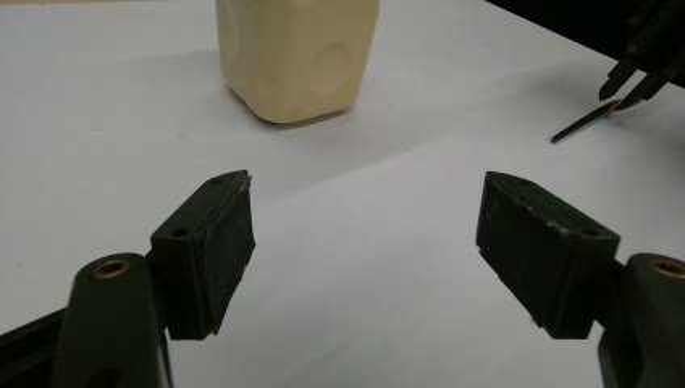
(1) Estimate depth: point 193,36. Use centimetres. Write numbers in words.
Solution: Thirty-two centimetres
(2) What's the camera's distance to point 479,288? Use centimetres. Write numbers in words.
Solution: Eighteen centimetres
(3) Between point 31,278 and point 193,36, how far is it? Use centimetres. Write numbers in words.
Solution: Twenty-five centimetres
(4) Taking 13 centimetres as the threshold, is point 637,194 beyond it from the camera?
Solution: Yep
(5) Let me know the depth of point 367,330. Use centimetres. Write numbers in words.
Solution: Fifteen centimetres
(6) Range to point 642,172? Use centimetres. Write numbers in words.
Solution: Twenty-eight centimetres
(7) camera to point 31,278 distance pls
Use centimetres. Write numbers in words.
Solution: Fourteen centimetres
